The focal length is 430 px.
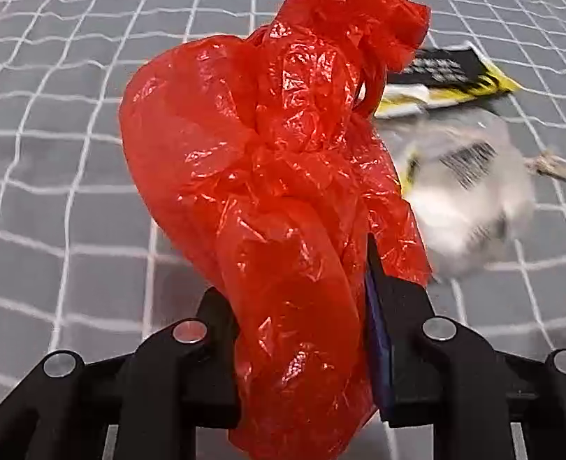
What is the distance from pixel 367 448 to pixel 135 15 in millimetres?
338

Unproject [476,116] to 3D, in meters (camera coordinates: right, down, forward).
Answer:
(0.124, -0.069, 0.247)

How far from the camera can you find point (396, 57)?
0.118 meters

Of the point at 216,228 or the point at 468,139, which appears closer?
the point at 216,228

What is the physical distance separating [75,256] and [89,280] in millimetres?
15

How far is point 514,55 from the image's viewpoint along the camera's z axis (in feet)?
1.050

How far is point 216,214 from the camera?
0.302 ft

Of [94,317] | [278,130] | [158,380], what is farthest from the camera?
[94,317]

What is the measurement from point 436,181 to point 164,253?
0.137 m

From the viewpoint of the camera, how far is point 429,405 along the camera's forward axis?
0.234 feet

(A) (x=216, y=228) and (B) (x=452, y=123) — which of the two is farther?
(B) (x=452, y=123)

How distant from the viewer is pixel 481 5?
368mm

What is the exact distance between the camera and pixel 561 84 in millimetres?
306

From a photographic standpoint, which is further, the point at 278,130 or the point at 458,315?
the point at 458,315

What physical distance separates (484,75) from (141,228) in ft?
0.754

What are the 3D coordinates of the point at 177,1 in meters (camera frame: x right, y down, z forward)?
(-0.093, -0.190, 0.321)

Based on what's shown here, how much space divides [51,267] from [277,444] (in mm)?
150

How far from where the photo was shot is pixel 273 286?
0.280 ft

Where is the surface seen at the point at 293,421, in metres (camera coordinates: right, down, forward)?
(0.002, 0.043, 0.089)

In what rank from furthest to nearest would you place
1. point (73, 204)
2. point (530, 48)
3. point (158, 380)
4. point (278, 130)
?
point (530, 48), point (73, 204), point (278, 130), point (158, 380)

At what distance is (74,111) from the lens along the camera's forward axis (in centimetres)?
24.4

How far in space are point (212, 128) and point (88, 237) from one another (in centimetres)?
13.2

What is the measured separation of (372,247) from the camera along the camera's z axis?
105 millimetres
